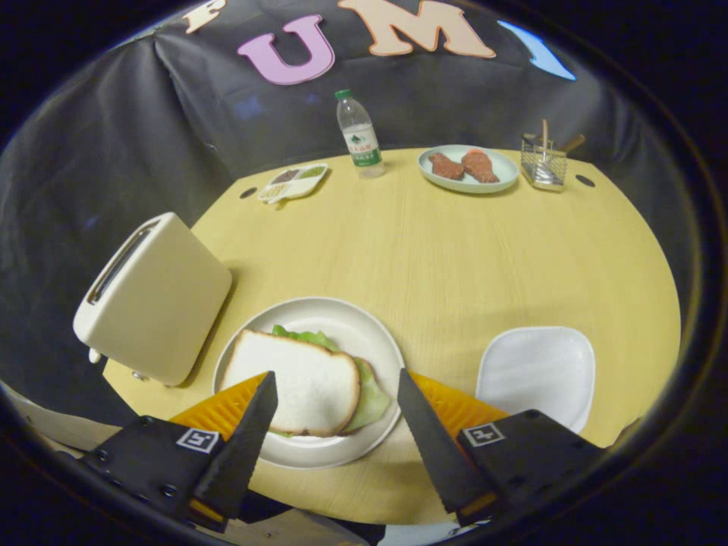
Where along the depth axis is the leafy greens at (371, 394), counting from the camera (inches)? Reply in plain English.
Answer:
I'd say 7.7 inches.
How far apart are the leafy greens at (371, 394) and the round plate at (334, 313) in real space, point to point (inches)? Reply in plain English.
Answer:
Close to 4.5 inches.
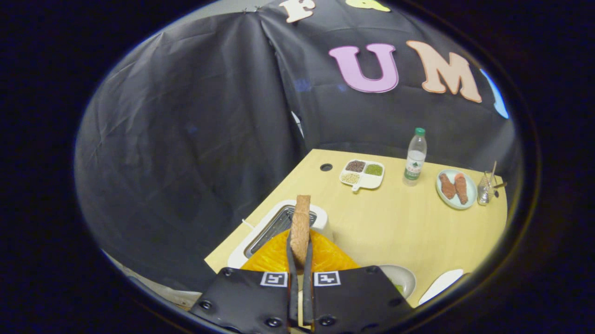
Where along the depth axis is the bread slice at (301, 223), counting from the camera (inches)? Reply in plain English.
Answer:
I'd say 5.0 inches.
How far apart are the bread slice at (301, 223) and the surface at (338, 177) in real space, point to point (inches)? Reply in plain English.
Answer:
Close to 18.2 inches.
